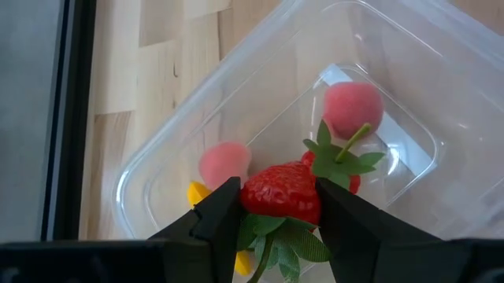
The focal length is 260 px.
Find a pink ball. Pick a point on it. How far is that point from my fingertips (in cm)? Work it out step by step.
Where the fingertips would meet: pixel (277, 188), depth ~ 11.0 cm
Pink ball: pixel (352, 99), depth ~ 12.8 cm
Ahead = object depth - fingertip depth = 12.8 - 11.0 = 1.8 cm
Right of the fingertips ~ 3.9 cm
Down from the fingertips ~ -4.1 cm
Straight-line distance = sqrt(ahead**2 + right**2 + down**2) = sqrt(1.8**2 + 3.9**2 + (-4.1)**2) = 5.9 cm
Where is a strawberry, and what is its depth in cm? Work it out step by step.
Pixel: (279, 195)
Edges: (246, 182), (317, 194)
Size in the image = sqrt((317 - 246)**2 + (194 - 182)**2) = 72 px
Actual size ~ 2.6 cm
Distance = focal length * actual size / size in the image = 260 * 2.6 / 72 = 9.4 cm
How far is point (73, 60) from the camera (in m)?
0.218
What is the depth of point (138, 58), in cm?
21.2
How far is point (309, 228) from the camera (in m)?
0.092
